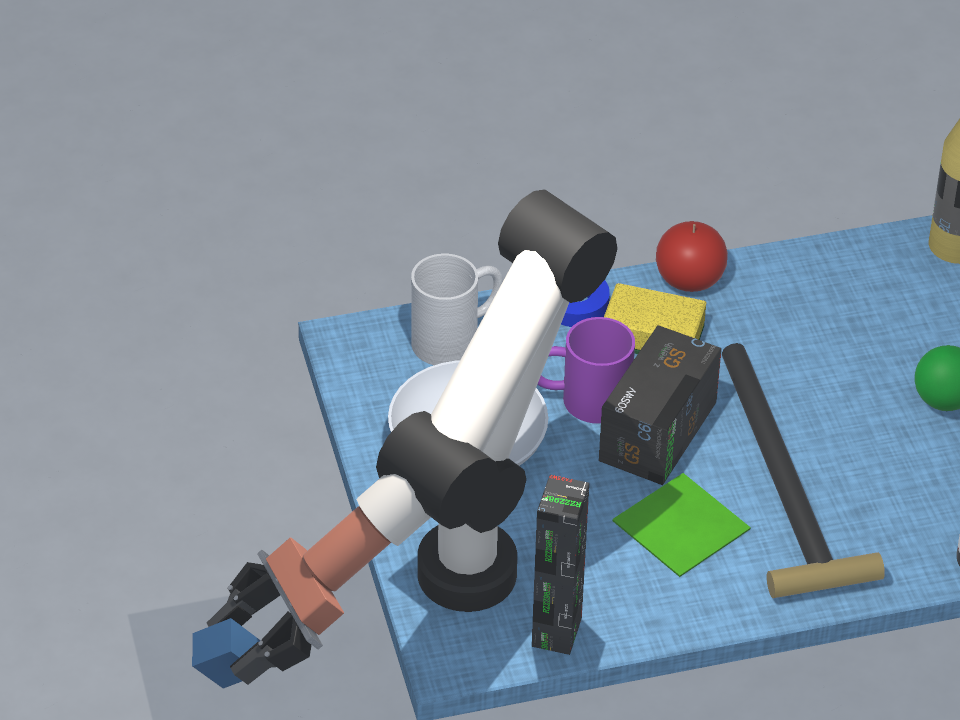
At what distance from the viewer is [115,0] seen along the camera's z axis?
5.152 metres

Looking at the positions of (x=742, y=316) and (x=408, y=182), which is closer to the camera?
(x=742, y=316)

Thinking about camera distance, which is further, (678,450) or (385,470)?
(678,450)

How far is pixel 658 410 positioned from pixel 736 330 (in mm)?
230

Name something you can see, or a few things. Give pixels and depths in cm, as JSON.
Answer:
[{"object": "mug", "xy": [592, 365], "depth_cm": 316.9}, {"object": "hammer", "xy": [793, 497], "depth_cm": 312.5}]

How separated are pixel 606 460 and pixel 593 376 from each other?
85 mm

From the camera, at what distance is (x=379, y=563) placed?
309.0 cm

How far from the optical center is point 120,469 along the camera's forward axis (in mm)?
4423

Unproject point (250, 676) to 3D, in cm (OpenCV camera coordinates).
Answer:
(-20.1, 27.8, 280.4)

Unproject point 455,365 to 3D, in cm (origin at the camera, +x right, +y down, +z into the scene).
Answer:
(-2.5, 0.6, 323.0)

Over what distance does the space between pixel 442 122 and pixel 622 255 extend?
1.316 ft

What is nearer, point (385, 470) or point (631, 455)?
point (385, 470)

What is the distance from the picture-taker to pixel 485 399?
2799 millimetres

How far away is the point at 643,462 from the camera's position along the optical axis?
315.8 cm

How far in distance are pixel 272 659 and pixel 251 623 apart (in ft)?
4.777

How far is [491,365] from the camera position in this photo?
110.51 inches

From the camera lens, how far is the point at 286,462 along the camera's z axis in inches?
174.69

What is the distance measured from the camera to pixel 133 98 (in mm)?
4981
